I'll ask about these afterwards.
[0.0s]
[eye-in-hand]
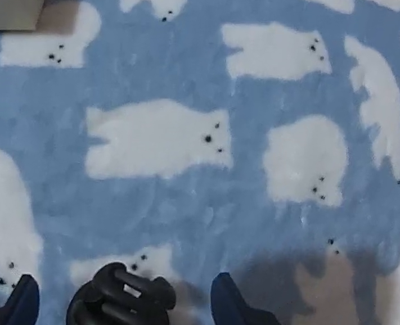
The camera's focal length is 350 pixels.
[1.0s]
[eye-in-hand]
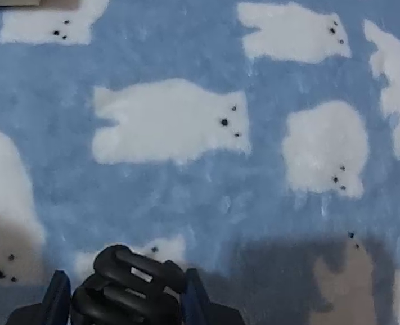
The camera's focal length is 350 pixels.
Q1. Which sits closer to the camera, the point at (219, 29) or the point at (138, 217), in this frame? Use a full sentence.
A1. Of the point at (219, 29) and the point at (138, 217), the lower depth value goes to the point at (138, 217).

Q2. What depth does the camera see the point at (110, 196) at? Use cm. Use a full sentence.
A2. The point at (110, 196) lies at roughly 14.7 centimetres from the camera.

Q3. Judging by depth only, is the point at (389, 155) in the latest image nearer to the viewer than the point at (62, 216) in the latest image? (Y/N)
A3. N

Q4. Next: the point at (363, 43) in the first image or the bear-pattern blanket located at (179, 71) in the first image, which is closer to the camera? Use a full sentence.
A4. Checking the point at (363, 43) in the first image against the bear-pattern blanket located at (179, 71) in the first image, the one with less depth is the bear-pattern blanket located at (179, 71) in the first image.

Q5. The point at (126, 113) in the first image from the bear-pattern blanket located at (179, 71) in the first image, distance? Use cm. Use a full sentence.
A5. The direct distance between the point at (126, 113) in the first image and the bear-pattern blanket located at (179, 71) in the first image works out to 4.0 centimetres.

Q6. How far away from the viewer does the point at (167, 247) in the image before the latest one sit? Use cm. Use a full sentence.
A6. The range from the camera to the point at (167, 247) in the image before the latest one is 16.1 centimetres.

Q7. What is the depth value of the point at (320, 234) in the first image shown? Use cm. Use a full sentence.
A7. The depth of the point at (320, 234) in the first image shown is 18.3 centimetres.

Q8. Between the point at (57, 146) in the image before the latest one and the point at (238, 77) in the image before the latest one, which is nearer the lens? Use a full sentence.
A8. Between the point at (238, 77) in the image before the latest one and the point at (57, 146) in the image before the latest one, the lens is nearest to the point at (57, 146) in the image before the latest one.

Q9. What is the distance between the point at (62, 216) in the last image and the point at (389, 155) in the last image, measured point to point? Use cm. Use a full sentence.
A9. distance from the point at (62, 216) in the last image to the point at (389, 155) in the last image is roughly 18.6 centimetres

